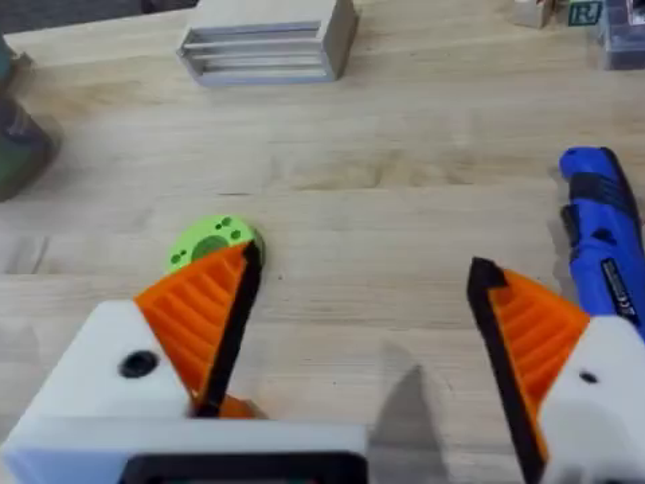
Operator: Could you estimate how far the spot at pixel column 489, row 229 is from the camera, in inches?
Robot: about 16.2 inches
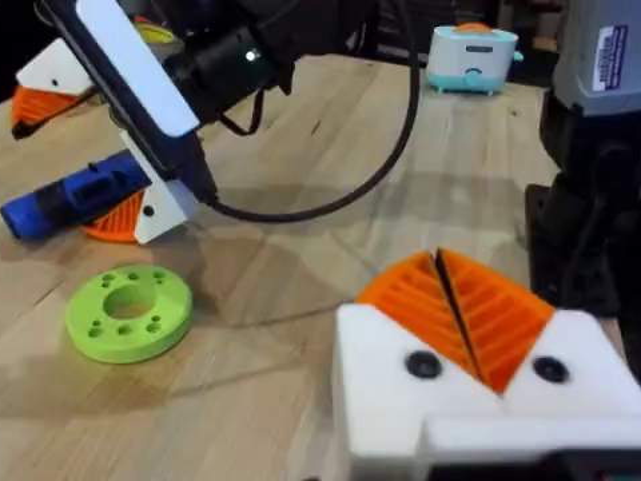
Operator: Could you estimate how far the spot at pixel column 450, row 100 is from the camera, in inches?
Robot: about 31.1 inches
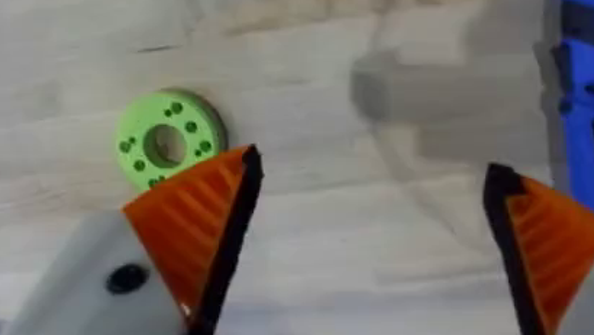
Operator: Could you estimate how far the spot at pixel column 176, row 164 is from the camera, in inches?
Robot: about 18.2 inches
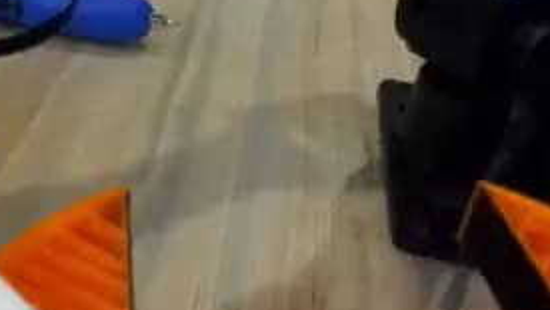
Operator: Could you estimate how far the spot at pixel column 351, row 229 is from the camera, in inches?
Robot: about 18.1 inches
